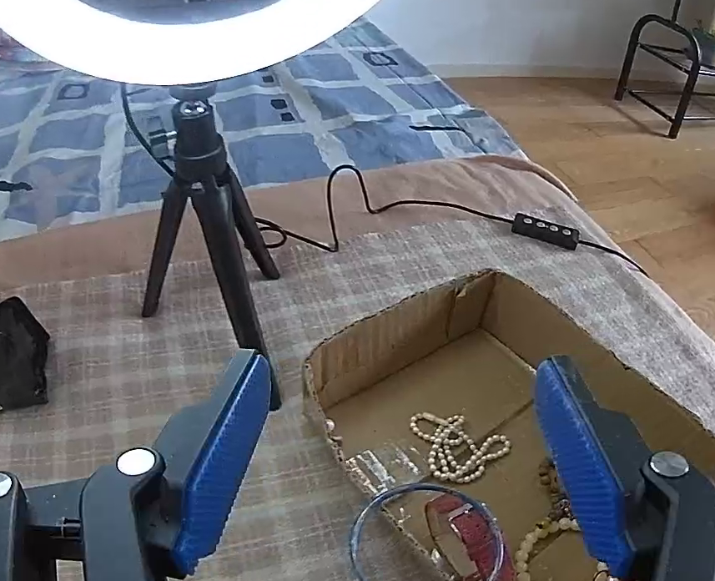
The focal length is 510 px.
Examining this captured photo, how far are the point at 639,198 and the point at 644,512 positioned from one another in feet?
4.429

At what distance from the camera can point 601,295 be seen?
435mm

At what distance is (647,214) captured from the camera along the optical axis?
1.140 m

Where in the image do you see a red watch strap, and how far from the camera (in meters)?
(472, 538), 0.223 meters

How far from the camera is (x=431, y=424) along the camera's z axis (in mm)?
331

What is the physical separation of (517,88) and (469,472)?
1.706 metres

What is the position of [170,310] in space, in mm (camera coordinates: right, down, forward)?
(-153, 19, 403)

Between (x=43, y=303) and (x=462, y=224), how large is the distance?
1.330 ft

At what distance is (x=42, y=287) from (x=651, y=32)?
214.3 centimetres

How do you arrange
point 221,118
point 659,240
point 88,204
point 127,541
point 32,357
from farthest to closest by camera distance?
point 659,240, point 221,118, point 88,204, point 32,357, point 127,541

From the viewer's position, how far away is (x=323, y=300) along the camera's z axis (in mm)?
422

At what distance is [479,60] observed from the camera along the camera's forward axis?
171.0cm

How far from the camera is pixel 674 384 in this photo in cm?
35.6

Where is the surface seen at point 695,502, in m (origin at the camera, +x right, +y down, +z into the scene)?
(0.051, 0.035, 0.062)

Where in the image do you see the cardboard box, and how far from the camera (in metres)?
(397, 346), 0.352 metres

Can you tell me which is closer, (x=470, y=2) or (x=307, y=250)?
(x=307, y=250)

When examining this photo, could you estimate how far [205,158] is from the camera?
0.280m

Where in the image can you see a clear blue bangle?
[426, 547]

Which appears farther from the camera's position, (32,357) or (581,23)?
(581,23)

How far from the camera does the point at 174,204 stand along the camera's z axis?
312 millimetres
